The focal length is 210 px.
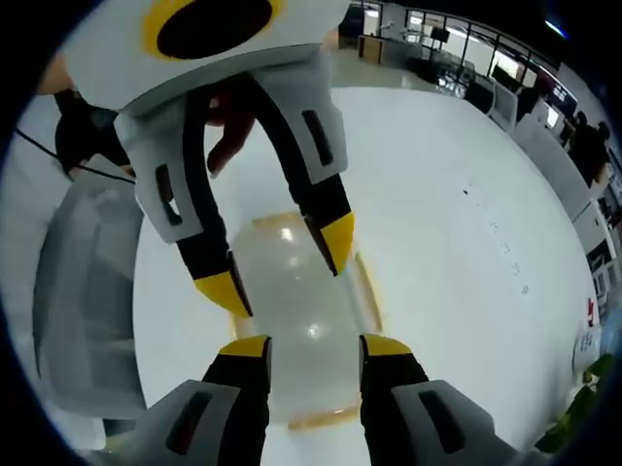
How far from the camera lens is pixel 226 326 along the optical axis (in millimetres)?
204

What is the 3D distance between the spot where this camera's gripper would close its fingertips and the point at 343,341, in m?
0.087

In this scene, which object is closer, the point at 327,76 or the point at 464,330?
the point at 327,76

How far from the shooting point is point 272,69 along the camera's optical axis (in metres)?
0.059

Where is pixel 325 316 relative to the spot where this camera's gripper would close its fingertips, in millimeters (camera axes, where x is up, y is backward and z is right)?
(-28, -82, 1)

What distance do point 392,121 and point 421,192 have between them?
0.233 m

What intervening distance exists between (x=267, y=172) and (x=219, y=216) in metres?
0.249

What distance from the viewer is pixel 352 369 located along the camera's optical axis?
0.180 meters

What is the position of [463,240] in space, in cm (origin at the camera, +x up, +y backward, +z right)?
(-0.2, -24.7, 22.0)

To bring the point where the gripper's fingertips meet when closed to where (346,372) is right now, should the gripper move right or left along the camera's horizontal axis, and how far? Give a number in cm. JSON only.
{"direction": "right", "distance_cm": 2.2}

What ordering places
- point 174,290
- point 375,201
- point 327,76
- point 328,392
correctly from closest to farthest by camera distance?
1. point 327,76
2. point 328,392
3. point 174,290
4. point 375,201

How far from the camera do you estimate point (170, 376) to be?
0.167 meters

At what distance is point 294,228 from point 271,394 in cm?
20.2

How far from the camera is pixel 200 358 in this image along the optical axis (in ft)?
0.601

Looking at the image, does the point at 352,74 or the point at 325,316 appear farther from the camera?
the point at 352,74

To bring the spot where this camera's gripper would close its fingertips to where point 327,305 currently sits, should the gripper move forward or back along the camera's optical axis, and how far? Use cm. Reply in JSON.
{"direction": "forward", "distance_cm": 8.8}

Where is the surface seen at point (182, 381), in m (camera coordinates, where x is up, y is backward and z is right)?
(-0.172, -0.166, -0.159)

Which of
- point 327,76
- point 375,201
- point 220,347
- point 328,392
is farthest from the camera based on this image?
point 375,201

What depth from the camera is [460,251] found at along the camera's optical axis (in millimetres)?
239

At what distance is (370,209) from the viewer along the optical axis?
277 millimetres

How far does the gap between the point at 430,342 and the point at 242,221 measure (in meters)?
0.284

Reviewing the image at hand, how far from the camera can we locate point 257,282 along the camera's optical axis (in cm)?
23.1

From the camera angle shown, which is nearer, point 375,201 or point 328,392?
point 328,392

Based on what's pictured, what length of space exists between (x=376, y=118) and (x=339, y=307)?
0.425 meters

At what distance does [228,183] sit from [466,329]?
410 millimetres

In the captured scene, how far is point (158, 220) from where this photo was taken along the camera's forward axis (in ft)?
0.240

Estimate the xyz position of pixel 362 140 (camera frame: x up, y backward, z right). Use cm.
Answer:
(19.2, -36.2, 9.4)
